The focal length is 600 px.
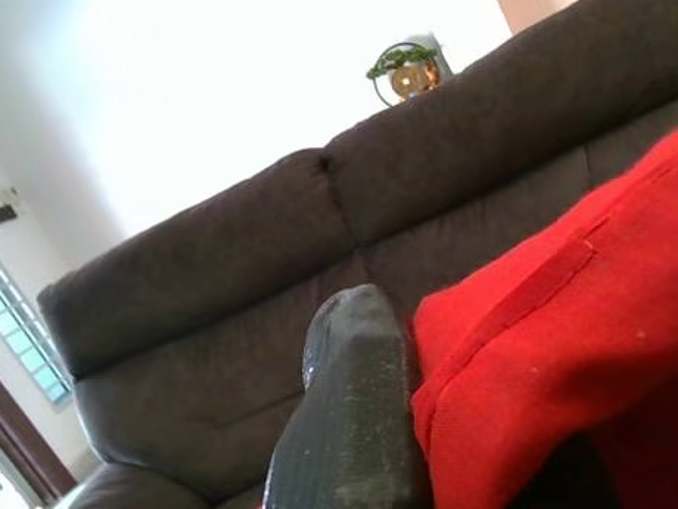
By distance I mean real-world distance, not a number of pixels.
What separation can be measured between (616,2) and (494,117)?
25.9 centimetres

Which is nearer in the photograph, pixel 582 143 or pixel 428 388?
pixel 428 388

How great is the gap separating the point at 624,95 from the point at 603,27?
109mm

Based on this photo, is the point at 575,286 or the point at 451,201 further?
the point at 451,201

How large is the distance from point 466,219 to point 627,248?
941mm

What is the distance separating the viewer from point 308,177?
3.444ft

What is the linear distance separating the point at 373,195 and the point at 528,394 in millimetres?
958

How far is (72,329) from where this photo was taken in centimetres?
116.8

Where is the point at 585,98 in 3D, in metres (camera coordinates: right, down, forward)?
(0.382, -0.242, 0.908)

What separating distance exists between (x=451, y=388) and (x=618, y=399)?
15mm

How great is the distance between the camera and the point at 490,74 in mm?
949

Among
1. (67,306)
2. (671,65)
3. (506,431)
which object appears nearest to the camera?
(506,431)

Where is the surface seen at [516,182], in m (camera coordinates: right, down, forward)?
(0.288, -0.117, 0.959)

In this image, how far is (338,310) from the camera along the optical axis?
83 mm

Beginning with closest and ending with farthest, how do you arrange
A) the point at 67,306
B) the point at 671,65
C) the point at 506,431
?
the point at 506,431, the point at 671,65, the point at 67,306

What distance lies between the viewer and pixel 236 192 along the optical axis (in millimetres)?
1092

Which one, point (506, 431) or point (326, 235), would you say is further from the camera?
point (326, 235)

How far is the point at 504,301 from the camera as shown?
60 mm

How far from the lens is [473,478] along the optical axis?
53 mm

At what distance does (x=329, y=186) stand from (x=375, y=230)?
11.0 centimetres

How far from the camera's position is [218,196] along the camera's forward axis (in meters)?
1.11

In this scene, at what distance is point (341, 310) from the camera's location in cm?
8.3

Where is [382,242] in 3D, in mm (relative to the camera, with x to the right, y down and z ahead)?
(75, -20, 1031)
